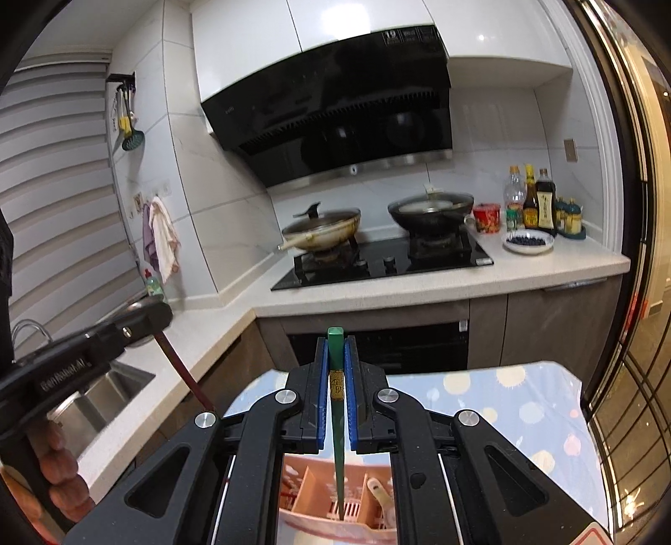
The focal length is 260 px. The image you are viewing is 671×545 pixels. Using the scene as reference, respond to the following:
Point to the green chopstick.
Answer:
[337, 419]

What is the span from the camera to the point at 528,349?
66.3cm

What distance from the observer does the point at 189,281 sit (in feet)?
2.923

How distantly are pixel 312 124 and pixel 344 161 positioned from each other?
0.800 feet

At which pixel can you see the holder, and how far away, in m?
(310, 494), 0.214 m

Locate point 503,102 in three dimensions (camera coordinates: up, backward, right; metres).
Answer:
(0.833, -0.798, 0.769)

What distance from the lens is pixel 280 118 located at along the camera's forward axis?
791 mm

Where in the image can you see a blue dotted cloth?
(524, 402)

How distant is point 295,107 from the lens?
0.756 m

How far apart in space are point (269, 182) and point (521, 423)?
129.9cm

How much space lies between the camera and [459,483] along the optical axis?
0.049m

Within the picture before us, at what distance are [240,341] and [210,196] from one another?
1.800 feet

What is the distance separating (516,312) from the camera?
627mm

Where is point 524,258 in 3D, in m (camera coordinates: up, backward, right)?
(0.074, -0.666, 0.594)

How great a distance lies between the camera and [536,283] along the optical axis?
56.7cm

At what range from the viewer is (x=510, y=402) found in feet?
1.101

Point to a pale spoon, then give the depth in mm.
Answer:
[379,490], 204 mm

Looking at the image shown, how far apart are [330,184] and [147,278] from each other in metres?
0.950

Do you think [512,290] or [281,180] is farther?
[281,180]

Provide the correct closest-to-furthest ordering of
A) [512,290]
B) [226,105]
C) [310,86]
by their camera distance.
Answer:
[512,290], [310,86], [226,105]

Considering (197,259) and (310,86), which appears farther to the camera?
(197,259)
